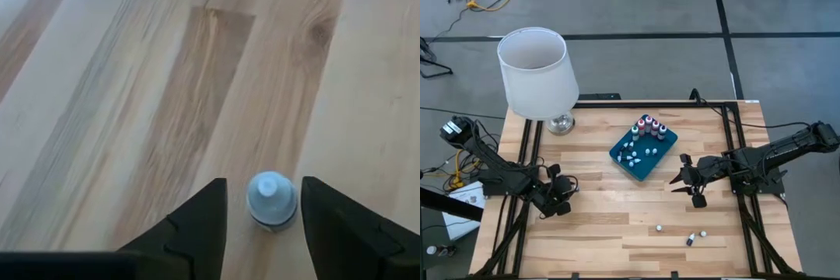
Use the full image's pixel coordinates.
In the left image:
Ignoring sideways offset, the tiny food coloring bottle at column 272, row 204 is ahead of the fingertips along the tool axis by 0.7 centimetres.
